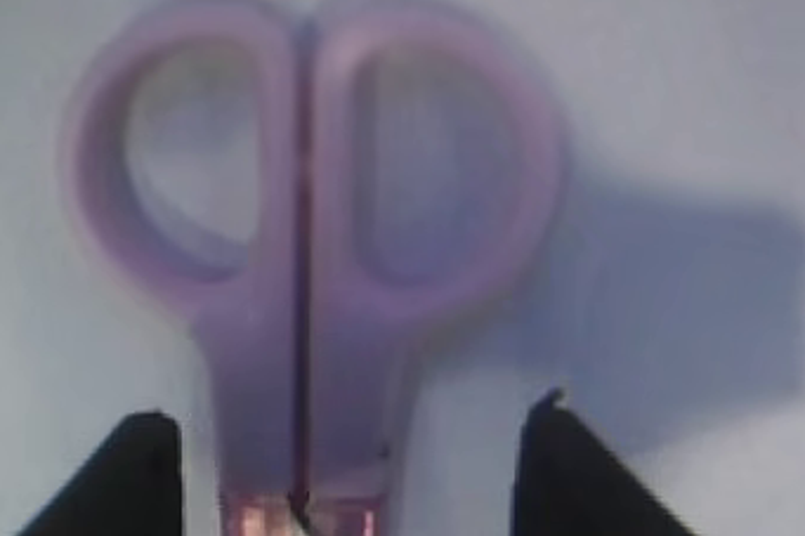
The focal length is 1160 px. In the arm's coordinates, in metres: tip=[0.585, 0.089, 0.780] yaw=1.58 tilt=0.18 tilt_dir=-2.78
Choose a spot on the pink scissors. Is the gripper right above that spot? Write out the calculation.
Pink scissors: pixel (308, 260)
Spot straight below the gripper: (351, 446)
Offset right in the image ~ -0.005 m
Offset up in the image ~ 0.021 m
Image right, in the arm's axes = (cos(yaw), sin(yaw)) = (cos(1.58), sin(1.58)) = (-0.009, 1.000)
Image up, in the arm's axes = (-sin(yaw), cos(yaw)) = (-1.000, -0.009)
Move = offset right * image right + offset up * image up = -0.005 * (-0.009, 1.000) + 0.021 * (-1.000, -0.009) = (-0.021, -0.005) m
New position = tip + move = (0.585, 0.089) + (-0.021, -0.005) = (0.564, 0.084) m
Distance to move = sqrt((-0.021)**2 + (-0.005)**2) = 0.022 m
Lined up (within 0.02 m)? 0.022 >= 0.02, so no
